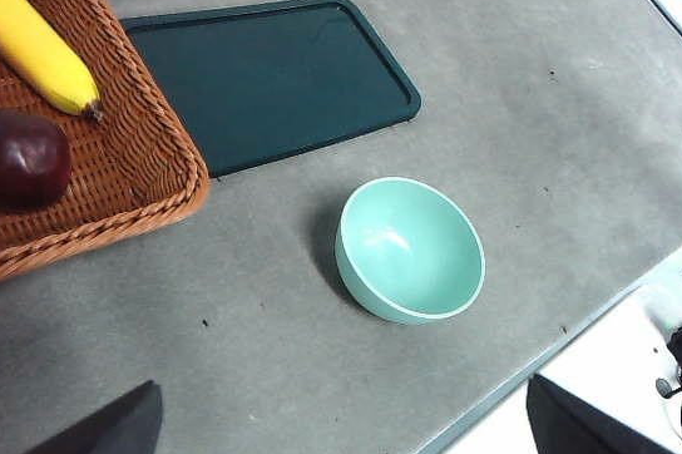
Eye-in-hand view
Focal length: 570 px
**Question:** If a right-to-left scan line sweeps across the photo, does it pass the gripper after or before the plum?
**Answer:** before

**Question:** From the camera's perspective, if the gripper moves sideways to knock the plum aside, is the gripper side farthest from the plum its left or right?
**Answer:** right

